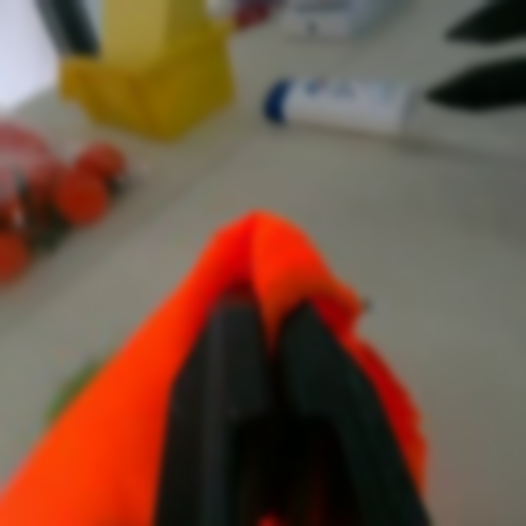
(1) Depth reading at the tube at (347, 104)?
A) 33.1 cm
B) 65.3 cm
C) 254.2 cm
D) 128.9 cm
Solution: A
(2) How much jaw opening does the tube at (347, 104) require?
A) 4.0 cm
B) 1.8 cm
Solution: A
